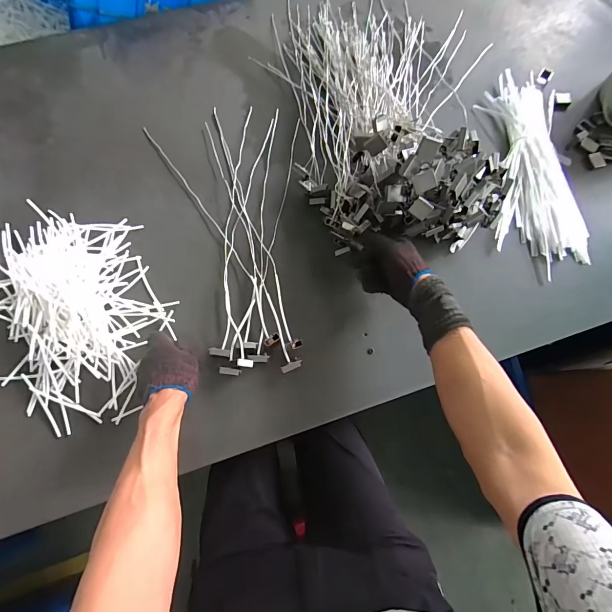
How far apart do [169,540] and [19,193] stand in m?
0.73

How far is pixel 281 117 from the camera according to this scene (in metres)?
0.79

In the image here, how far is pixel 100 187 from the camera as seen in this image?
0.74m

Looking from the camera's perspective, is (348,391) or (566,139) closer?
(348,391)

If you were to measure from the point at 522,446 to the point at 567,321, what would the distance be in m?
0.42

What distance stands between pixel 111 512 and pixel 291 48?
961 millimetres

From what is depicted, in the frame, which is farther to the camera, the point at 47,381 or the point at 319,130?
the point at 319,130

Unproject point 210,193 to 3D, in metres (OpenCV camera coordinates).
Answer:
(-0.189, -0.222, 0.723)

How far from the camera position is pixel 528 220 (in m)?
0.74

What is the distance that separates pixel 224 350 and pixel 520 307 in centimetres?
56.1

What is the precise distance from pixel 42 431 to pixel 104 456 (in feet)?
0.38

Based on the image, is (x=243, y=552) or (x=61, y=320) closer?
(x=243, y=552)

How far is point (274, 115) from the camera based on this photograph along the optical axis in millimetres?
791

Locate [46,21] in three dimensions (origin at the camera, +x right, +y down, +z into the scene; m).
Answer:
(-0.894, -0.977, 1.258)

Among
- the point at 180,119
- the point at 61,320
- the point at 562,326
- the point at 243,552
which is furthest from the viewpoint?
the point at 180,119

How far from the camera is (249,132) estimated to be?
0.78m

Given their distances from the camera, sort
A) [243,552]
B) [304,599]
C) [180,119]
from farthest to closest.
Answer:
[180,119], [243,552], [304,599]

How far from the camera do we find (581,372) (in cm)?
77.4

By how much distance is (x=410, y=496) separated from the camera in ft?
4.67

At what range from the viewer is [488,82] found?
2.815ft

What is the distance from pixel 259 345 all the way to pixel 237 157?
15.74 inches

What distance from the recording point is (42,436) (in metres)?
0.59

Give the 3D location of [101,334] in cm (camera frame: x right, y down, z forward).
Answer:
(-34.2, 4.8, 61.1)
